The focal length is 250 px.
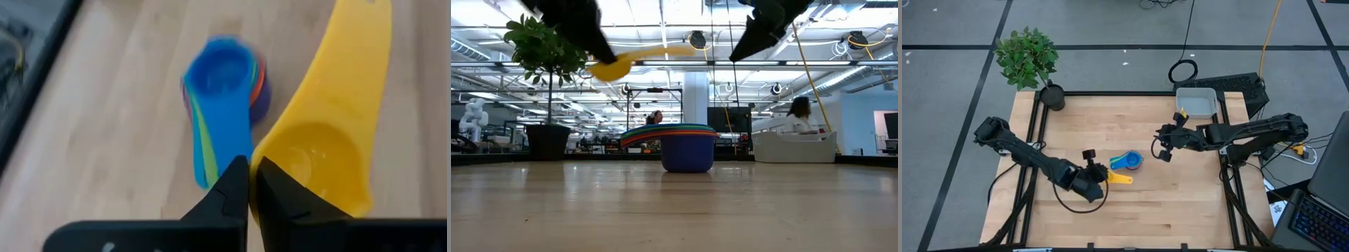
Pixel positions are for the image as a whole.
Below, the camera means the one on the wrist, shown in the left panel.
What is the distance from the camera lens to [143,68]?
1.197ft

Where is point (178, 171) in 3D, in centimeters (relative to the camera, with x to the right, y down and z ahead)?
(-5.1, 5.2, 28.4)

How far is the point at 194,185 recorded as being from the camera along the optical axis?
27.1 cm

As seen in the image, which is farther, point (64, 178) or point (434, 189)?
point (64, 178)

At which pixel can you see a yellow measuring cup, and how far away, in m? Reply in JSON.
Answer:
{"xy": [332, 131], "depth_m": 0.110}

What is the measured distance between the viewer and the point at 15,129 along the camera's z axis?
0.410 m

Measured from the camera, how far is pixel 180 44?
354 mm

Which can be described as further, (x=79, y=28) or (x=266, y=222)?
(x=79, y=28)

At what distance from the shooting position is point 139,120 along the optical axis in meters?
0.333

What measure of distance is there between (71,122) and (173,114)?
183 millimetres

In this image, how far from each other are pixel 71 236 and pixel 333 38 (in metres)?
0.116

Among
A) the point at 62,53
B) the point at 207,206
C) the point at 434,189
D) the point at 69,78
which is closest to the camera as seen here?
the point at 207,206

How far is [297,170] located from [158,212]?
209 millimetres

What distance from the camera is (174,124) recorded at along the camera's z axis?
309mm

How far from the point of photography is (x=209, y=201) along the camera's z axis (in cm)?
6.6

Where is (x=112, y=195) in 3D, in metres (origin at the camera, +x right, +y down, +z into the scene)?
(-0.135, 0.085, 0.307)

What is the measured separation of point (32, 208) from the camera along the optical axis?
35.1cm

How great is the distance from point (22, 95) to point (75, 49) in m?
0.117
